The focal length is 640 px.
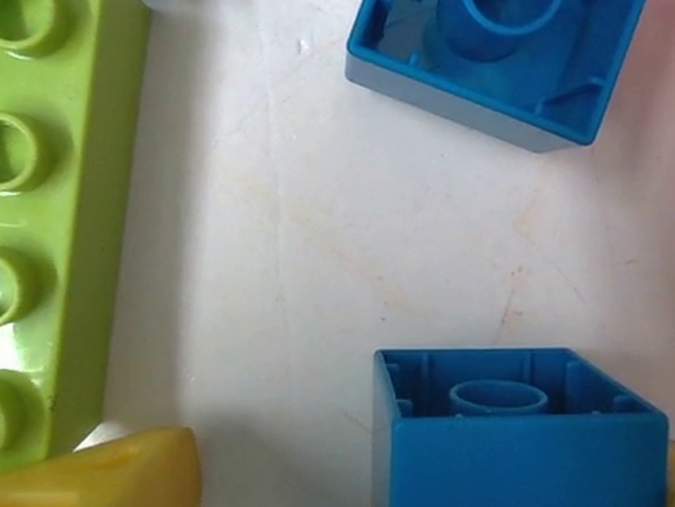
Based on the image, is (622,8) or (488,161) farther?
(488,161)

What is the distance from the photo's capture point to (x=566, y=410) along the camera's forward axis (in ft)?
0.311

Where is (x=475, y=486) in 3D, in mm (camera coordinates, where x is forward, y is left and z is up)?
(71, -15, -26)

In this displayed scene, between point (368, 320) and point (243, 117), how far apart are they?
3.6cm

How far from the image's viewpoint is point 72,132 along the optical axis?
0.260ft

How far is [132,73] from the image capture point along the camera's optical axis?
0.300 feet

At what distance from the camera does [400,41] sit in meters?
0.092

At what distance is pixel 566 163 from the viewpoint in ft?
0.321

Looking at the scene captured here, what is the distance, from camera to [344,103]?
0.097m

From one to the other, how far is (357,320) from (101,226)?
0.129 feet

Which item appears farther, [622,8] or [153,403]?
[153,403]

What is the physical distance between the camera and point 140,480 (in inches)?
3.07

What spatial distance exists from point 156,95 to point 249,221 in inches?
0.91

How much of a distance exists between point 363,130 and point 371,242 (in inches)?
0.68

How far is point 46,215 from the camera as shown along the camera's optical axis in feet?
0.262

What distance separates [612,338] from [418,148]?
0.145 ft

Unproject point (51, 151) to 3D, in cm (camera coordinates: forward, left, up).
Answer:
(7.9, 3.4, 1.2)

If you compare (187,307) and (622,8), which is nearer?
(622,8)

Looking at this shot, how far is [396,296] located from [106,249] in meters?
0.043

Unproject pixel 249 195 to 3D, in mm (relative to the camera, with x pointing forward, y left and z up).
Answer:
(98, 13, 9)

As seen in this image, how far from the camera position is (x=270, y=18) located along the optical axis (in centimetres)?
9.5
